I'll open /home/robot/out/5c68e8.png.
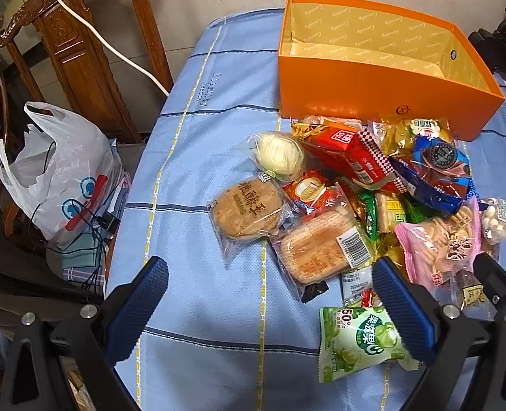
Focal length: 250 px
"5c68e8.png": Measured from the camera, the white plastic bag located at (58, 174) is 17.7in away.
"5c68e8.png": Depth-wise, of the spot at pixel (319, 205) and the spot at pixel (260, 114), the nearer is the spot at pixel (319, 205).
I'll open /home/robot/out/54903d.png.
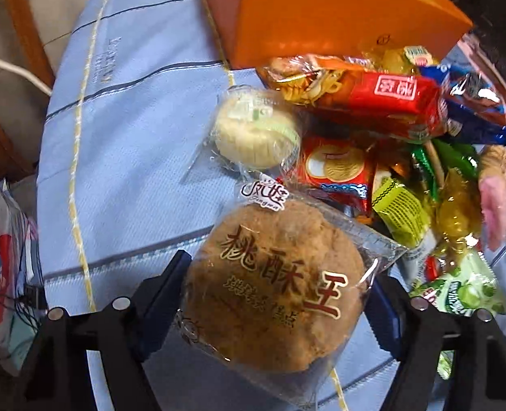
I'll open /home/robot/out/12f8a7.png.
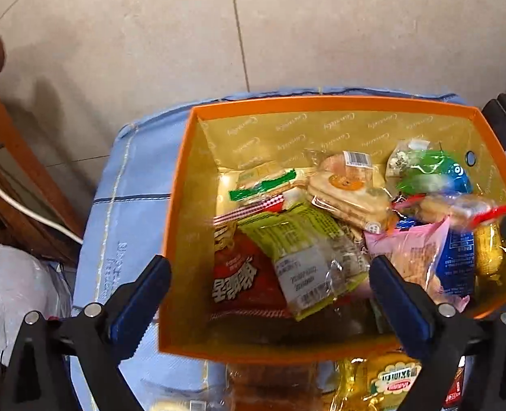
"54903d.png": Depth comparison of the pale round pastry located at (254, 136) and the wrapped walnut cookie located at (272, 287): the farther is the pale round pastry.
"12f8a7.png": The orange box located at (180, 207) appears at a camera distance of 7.9in.
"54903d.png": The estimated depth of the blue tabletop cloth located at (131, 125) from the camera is 7.4in.
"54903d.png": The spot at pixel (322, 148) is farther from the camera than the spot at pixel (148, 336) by 4.1in.
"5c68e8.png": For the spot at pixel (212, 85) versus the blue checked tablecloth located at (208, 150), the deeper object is the spot at pixel (212, 85).
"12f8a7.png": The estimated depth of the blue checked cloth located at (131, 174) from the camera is 13.9in.
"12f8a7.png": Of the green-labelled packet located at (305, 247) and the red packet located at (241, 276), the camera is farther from the red packet.
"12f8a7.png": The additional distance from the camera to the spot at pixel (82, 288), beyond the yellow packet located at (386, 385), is 4.7in.
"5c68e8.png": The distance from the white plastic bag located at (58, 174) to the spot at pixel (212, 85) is 16.3in.
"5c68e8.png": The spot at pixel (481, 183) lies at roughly 10.2in from the camera.
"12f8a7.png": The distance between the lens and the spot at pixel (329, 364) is 7.7in.
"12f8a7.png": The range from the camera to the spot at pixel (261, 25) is 10.0in.
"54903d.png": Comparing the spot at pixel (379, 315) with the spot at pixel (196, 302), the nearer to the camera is the spot at pixel (379, 315).
